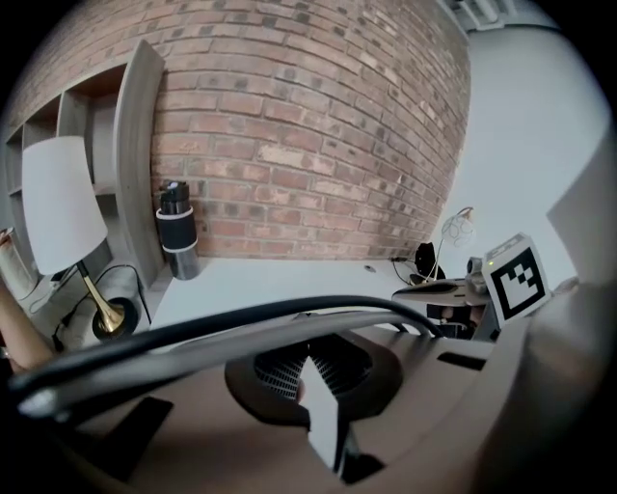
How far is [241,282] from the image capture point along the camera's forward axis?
1.296 feet

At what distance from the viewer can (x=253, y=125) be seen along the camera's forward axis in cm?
30.1

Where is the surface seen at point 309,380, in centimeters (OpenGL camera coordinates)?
(0.5, -25.5, -21.4)

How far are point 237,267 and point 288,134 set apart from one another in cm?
42.5

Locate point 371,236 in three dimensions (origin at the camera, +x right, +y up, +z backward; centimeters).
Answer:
(28.9, 3.5, -62.2)

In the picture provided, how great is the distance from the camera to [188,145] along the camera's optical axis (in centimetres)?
27.0

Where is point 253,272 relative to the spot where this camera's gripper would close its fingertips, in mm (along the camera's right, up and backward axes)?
(-179, -35, -331)

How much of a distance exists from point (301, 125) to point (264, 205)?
0.250 m

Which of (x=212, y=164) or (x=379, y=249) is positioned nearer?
(x=212, y=164)

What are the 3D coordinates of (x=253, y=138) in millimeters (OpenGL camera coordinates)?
(-141, 278, -318)

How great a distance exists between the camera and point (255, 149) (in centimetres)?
33.5

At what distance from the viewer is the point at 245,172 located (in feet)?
1.171

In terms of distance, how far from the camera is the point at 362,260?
67.8 cm

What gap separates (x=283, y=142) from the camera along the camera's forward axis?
0.346 m

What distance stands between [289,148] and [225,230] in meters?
0.309

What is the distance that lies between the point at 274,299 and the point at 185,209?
1.024 feet

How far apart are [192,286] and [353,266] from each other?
0.586m

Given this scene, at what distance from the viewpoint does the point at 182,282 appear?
1.062 ft

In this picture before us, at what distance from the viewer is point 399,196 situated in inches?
21.98

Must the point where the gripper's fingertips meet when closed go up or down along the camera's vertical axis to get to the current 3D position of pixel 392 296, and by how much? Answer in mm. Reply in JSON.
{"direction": "down", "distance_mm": 21}

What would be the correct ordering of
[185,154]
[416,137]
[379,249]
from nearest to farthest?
[185,154], [416,137], [379,249]

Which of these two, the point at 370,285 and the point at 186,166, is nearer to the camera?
the point at 186,166

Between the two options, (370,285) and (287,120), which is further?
(370,285)

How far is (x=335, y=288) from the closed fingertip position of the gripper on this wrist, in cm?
37.8

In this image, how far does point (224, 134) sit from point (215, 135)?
0.076 feet

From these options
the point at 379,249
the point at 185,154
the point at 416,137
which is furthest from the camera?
the point at 379,249

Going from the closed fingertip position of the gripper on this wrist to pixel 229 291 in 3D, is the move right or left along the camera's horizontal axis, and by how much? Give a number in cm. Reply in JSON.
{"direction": "left", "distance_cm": 21.4}
